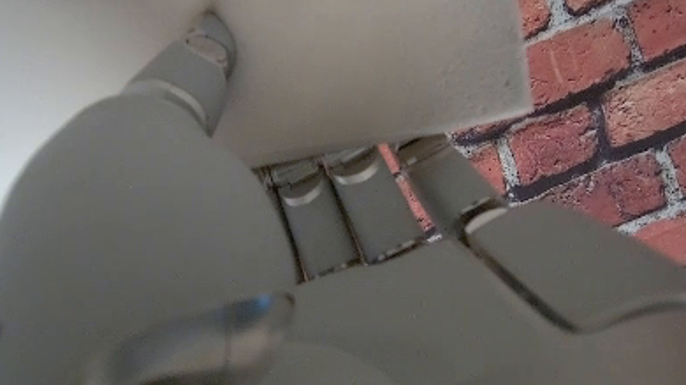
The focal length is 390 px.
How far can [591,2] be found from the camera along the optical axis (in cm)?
41.9

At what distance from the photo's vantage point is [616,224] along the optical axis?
1.506 feet

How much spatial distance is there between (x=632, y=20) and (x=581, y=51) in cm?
5.4

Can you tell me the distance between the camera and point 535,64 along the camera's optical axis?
1.373 feet

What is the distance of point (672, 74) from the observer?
0.436 meters

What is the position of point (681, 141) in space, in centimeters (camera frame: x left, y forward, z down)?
(-33.0, 45.0, -4.9)

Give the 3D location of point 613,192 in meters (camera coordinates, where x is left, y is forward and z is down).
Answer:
(-0.269, 0.453, -0.002)

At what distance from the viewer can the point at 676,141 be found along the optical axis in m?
0.450

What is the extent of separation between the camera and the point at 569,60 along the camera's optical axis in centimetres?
42.5

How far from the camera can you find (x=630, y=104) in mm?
437

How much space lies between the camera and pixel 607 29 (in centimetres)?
42.5

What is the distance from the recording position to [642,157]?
0.449 metres

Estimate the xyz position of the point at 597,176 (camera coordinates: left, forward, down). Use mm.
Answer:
(-252, 447, -17)
